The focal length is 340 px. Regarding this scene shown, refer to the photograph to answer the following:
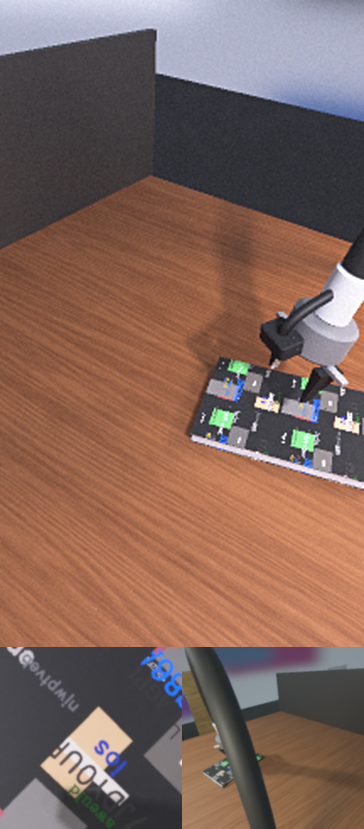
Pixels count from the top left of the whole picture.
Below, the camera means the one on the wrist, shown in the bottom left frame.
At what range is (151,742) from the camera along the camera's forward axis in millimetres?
137

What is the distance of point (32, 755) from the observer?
13.0cm

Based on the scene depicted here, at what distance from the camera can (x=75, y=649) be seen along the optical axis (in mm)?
128

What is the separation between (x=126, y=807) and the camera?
0.455 feet

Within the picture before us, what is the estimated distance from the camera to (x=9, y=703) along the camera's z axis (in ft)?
0.415

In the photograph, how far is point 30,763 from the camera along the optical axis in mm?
130

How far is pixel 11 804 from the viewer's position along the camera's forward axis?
0.429 ft

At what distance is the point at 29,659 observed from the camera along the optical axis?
0.413ft

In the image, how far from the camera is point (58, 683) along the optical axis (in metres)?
0.129
